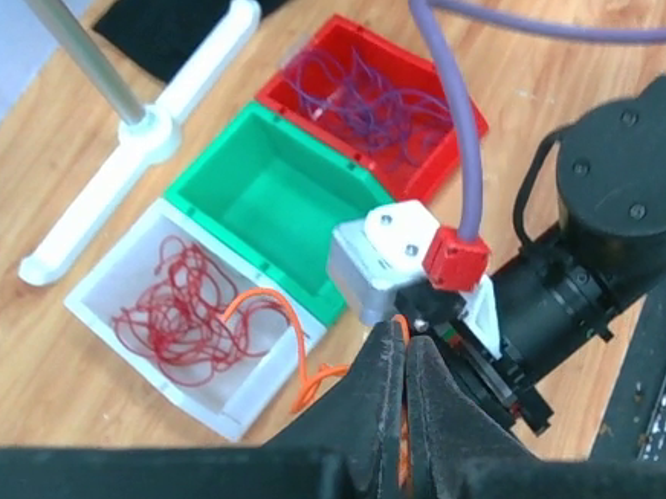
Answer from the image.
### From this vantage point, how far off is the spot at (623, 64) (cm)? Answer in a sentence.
In camera coordinates, the spot at (623, 64) has a depth of 62.9 centimetres.

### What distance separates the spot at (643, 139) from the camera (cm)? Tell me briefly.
The spot at (643, 139) is at a depth of 23.7 centimetres.

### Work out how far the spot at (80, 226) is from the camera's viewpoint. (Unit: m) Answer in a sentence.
In camera coordinates, the spot at (80, 226) has a depth of 0.674 metres.

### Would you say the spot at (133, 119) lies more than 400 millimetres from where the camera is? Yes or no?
yes

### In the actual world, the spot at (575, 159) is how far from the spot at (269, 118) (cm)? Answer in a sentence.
A straight line from the spot at (575, 159) to the spot at (269, 118) would be 39.7 centimetres long.

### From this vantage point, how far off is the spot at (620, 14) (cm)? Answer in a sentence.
The spot at (620, 14) lies at roughly 66.0 centimetres from the camera.

